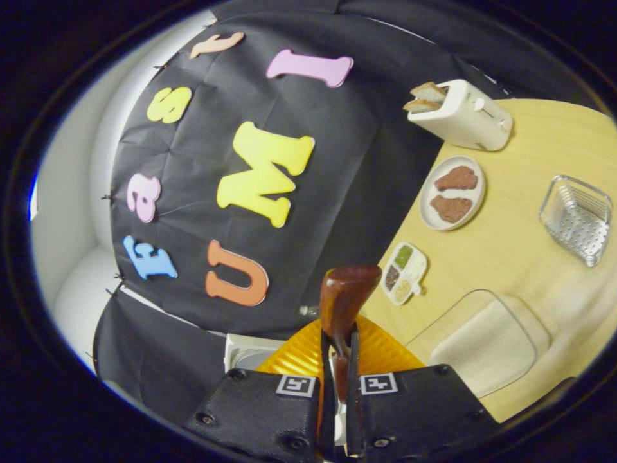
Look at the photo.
Find the distance between pixel (369, 338) and the camera.
Answer: approx. 0.100m
how far away is pixel (383, 147) from the camera in this shot
Answer: approx. 0.592m
Give the depth of pixel (198, 130) relative to the camera.
Answer: approx. 0.650m
Please tell me the depth of pixel (392, 97) as seen from the camera.
Answer: approx. 0.513m
Estimate depth: pixel (273, 377).
Answer: approx. 0.063m
